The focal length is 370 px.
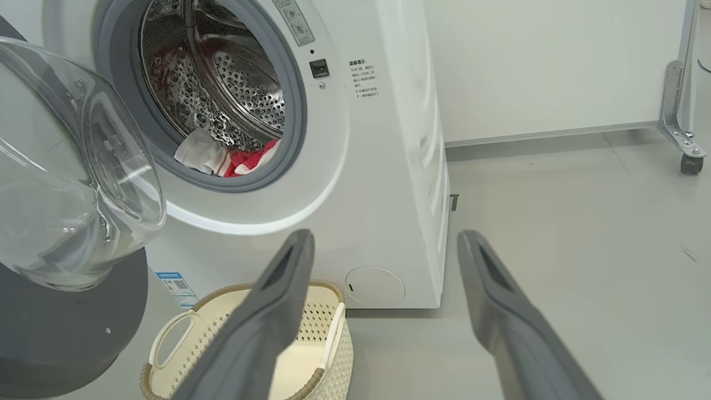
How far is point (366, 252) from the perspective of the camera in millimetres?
579

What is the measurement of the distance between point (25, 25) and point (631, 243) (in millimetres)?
1030

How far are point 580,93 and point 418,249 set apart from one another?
667 mm

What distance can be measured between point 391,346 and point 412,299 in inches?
3.29

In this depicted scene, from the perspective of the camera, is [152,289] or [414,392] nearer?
[414,392]

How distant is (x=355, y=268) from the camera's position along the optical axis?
60.4 centimetres

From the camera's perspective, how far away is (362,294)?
0.636 meters

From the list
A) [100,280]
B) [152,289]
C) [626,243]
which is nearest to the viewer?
[100,280]

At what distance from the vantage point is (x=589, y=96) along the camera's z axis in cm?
89.4

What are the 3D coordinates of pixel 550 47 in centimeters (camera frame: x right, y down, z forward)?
(45.6, -35.8, 85.0)

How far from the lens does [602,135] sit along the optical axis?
1.026 metres

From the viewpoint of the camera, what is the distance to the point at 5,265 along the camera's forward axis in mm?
289

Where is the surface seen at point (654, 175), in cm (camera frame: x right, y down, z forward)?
(69.0, -5.7, 82.0)

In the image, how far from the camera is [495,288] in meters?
0.081

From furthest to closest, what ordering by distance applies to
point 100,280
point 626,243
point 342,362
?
point 626,243, point 342,362, point 100,280

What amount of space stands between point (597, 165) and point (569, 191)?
140mm

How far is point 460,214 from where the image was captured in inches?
34.61

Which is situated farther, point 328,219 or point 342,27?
point 328,219

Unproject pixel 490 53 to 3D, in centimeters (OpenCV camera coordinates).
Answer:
(32.7, -35.6, 88.9)

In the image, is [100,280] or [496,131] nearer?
[100,280]

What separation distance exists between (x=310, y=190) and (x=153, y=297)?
61.3 centimetres

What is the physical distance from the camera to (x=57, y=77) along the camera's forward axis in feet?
1.212

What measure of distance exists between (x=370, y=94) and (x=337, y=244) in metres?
0.248
